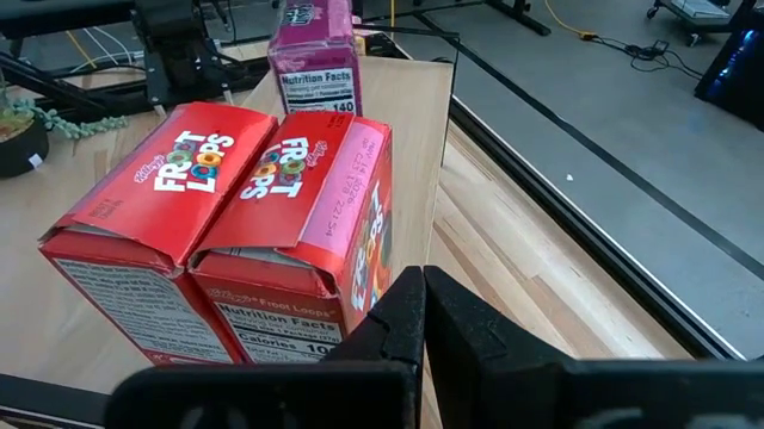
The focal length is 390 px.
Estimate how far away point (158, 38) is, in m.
0.56
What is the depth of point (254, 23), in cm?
285.5
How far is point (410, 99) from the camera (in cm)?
38.6
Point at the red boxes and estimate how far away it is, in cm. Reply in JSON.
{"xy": [299, 215], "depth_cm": 10.0}
